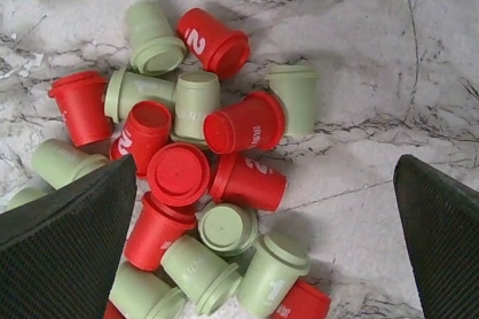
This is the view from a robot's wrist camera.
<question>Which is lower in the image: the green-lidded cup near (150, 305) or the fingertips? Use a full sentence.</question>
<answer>In the image, the green-lidded cup near (150, 305) appears lower than the fingertips.</answer>
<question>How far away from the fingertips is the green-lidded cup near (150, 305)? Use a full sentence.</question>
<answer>The gap from the gripper tips to the green-lidded cup near (150, 305) is around 0.156m.</answer>
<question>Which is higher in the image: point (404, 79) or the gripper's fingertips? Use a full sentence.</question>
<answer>In the image, point (404, 79) appears higher than the gripper's fingertips.</answer>
